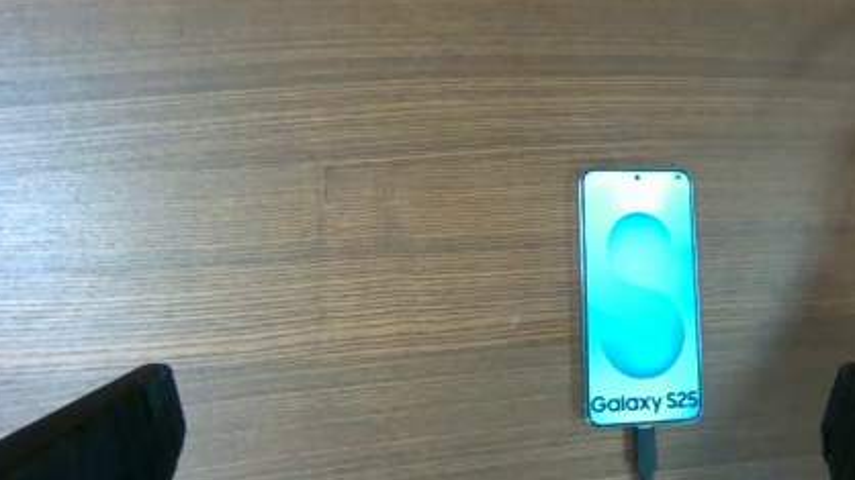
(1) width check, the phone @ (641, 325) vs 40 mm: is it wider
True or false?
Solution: true
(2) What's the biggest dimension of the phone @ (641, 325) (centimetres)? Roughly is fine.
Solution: 14 cm
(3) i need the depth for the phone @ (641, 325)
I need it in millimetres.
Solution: 382 mm
